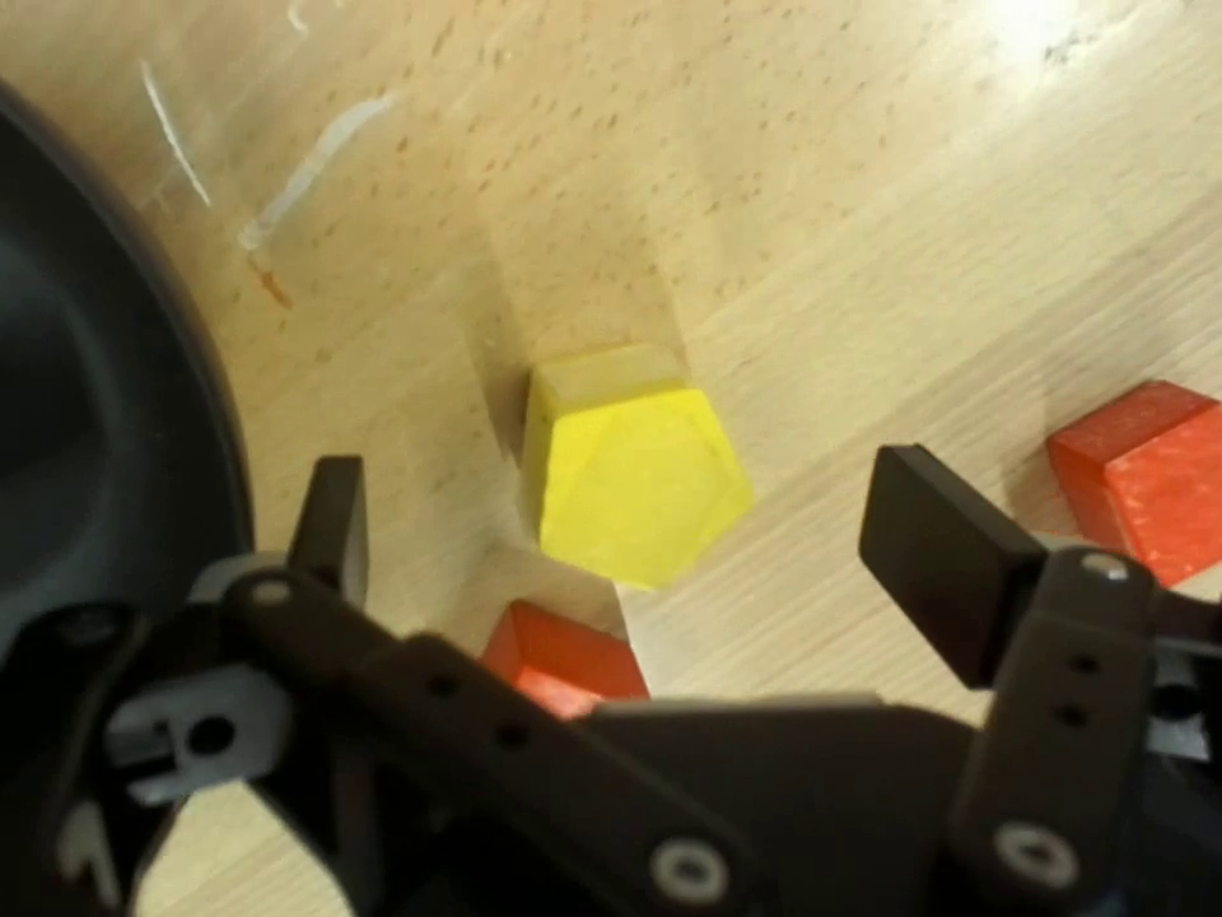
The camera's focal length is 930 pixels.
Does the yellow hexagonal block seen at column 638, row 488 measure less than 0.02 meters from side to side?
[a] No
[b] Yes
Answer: a
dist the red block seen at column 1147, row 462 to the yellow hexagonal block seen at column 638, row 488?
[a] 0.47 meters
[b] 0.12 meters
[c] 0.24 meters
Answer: b
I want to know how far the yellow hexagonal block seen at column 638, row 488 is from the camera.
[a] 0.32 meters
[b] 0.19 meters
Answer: b
